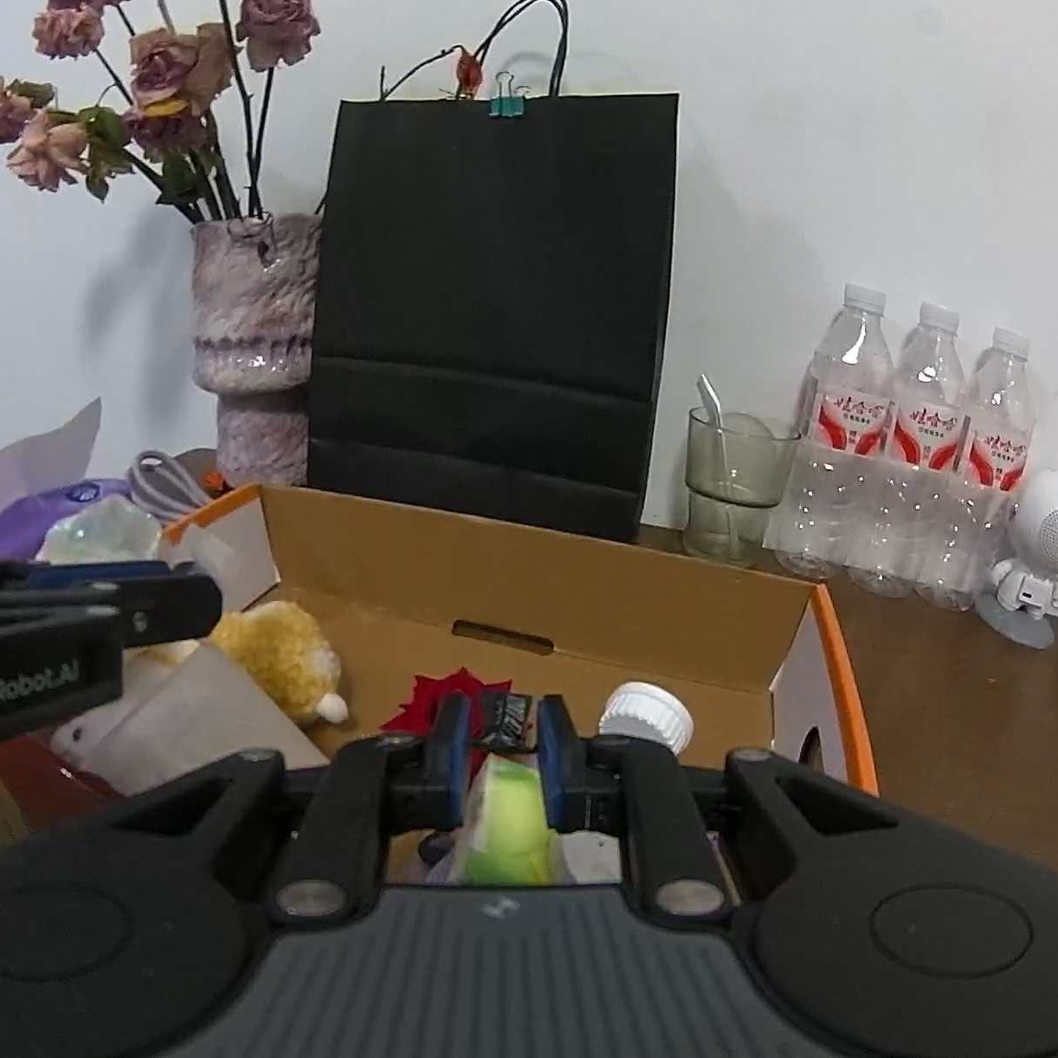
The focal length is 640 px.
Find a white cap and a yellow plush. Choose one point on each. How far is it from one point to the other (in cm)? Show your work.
White cap: at (647, 712), depth: about 26.1 cm
Yellow plush: at (276, 641), depth: about 26.8 cm
Gap across the image: about 16.2 cm
Depth gap = 26.8 - 26.1 = 0.7 cm
Distance = sqrt(gap across the image^2 + depth gap^2) = sqrt(16.2^2 + 0.7^2) = 16.2 cm
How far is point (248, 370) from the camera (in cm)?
47.9
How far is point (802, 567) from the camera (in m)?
0.471
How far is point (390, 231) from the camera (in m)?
0.406
